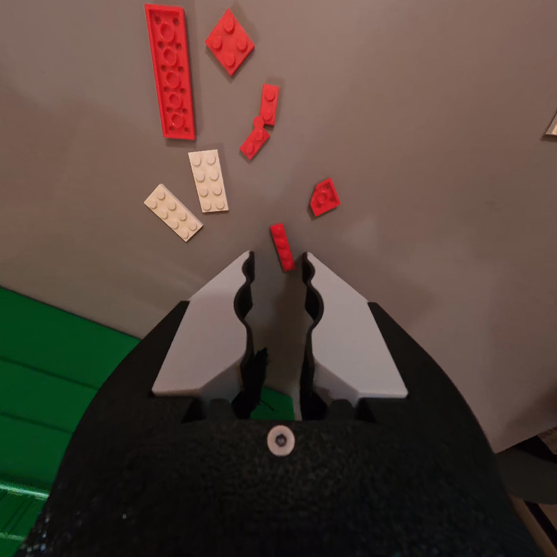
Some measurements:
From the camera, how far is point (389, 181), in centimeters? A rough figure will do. 13cm
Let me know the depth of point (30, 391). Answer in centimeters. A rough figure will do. 13cm
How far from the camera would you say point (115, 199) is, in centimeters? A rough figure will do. 14cm
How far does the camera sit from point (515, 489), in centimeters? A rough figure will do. 34cm
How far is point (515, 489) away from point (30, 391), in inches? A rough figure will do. 23in
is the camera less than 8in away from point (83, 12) yes
